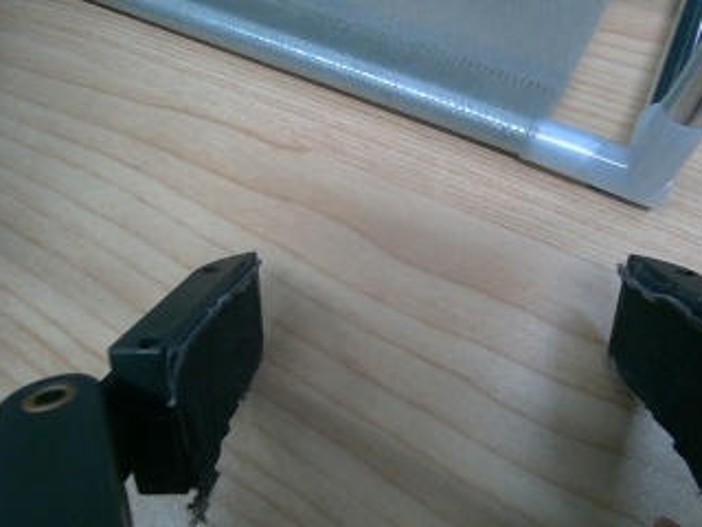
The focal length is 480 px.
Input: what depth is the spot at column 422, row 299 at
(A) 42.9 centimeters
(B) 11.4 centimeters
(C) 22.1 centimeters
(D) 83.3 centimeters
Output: (B)
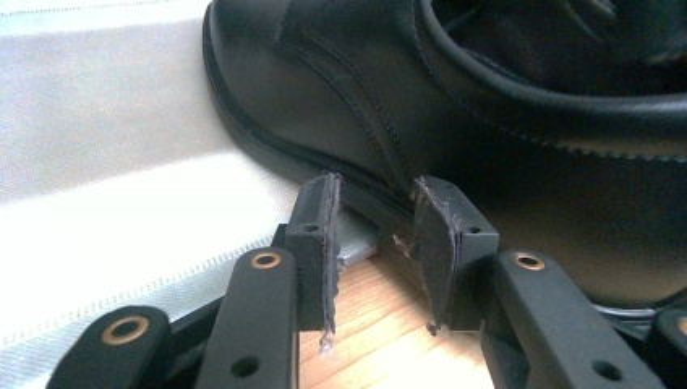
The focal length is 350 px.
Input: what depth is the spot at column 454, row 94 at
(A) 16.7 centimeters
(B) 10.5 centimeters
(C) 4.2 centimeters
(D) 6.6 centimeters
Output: (B)
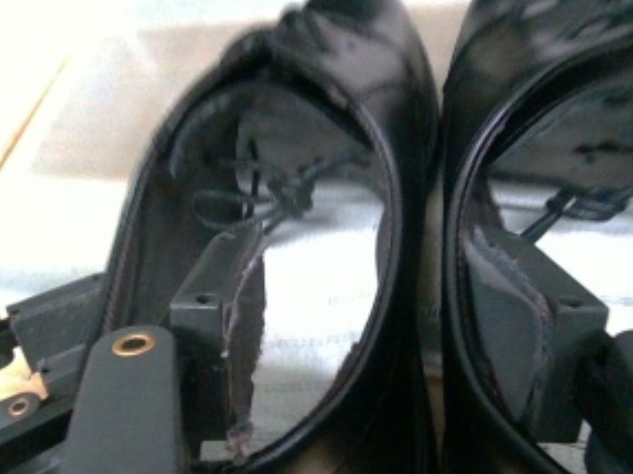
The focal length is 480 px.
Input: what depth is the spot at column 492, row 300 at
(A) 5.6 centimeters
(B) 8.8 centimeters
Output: (B)
